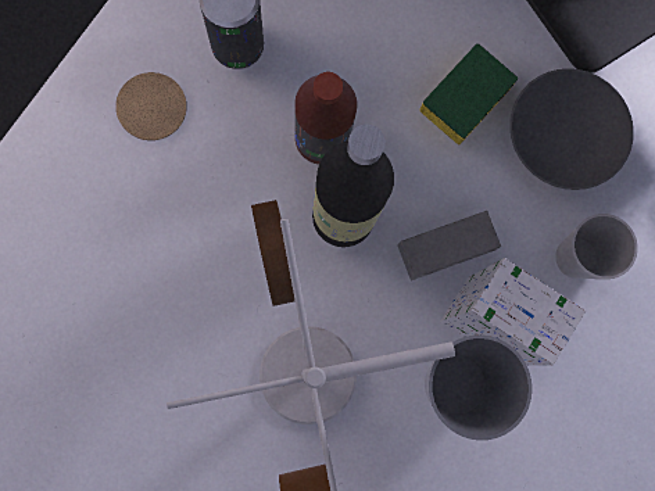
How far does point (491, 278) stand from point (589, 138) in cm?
30.3

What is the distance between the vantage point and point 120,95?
3.015 ft

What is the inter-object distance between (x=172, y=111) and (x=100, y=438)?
0.40 metres

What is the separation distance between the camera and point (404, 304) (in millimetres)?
895

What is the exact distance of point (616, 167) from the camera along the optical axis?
0.90 meters

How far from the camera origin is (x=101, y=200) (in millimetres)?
900

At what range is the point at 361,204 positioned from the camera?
705mm

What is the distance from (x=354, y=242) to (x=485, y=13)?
1.147ft

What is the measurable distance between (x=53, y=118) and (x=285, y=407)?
0.45 m

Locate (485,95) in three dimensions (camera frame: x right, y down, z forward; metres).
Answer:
(0.192, -0.183, 0.909)

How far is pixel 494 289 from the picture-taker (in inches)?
29.10

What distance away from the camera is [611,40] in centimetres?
95.2

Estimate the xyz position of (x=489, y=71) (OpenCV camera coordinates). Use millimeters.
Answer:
(197, -212, 914)

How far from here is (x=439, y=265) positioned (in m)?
0.87
